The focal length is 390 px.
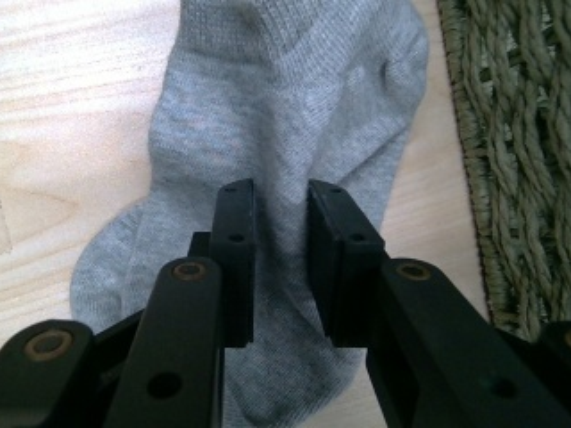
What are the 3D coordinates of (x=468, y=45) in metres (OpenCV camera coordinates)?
(0.056, -0.052, 0.125)

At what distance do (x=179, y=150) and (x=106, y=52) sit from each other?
44 millimetres

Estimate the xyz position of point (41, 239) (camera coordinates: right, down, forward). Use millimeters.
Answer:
(-78, 8, 118)

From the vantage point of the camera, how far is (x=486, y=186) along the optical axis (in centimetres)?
13.1

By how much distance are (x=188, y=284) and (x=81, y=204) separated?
74 mm

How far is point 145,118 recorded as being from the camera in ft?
0.395

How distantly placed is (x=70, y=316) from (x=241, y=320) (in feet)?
0.239

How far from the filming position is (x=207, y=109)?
0.109 meters

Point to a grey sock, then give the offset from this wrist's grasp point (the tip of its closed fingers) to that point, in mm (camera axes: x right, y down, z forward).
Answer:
(286,115), offset (0, -28, -11)

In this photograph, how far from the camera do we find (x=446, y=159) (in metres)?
0.139

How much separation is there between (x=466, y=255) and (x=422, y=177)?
33mm

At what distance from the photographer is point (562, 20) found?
9.5 cm

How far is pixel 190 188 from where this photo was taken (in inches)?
4.46

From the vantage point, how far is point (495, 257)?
135mm

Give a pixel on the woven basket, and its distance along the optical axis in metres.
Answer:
(554, 134), 0.104 metres

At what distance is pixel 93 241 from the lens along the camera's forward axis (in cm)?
12.0

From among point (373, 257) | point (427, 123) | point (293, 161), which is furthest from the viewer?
point (427, 123)

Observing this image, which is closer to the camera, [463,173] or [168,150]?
[168,150]

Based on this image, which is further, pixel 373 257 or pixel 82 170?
pixel 82 170
